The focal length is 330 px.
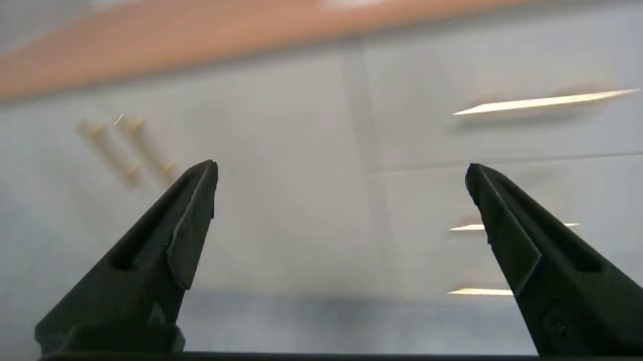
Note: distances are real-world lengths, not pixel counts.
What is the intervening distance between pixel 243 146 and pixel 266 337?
2.092 ft

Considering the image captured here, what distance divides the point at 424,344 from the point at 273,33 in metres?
0.773

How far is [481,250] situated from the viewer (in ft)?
1.953

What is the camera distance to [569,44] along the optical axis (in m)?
0.337

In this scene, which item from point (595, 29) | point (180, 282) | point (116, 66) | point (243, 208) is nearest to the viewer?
point (180, 282)

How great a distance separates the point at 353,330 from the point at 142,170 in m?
0.643

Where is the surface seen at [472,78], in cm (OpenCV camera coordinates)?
(17.7, -11.8, 37.7)

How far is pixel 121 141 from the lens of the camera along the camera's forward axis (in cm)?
55.0

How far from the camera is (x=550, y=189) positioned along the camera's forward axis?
1.559ft

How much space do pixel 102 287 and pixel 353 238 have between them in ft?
1.866

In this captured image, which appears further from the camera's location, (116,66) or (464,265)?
(464,265)

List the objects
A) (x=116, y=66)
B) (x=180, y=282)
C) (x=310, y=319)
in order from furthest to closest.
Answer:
1. (x=310, y=319)
2. (x=116, y=66)
3. (x=180, y=282)

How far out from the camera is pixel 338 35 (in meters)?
0.358

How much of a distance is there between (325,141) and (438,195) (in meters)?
0.200

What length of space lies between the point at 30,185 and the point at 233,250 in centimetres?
45.8

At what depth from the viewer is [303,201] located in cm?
57.2

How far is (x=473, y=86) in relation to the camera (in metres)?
0.383

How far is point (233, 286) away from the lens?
88.7 cm

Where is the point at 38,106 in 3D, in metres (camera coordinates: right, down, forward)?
(-0.452, -0.119, 0.525)

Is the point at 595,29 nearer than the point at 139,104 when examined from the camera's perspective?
Yes

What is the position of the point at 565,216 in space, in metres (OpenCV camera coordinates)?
(0.386, 0.056, 0.509)

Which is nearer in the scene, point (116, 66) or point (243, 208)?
point (116, 66)

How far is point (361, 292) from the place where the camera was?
778 mm
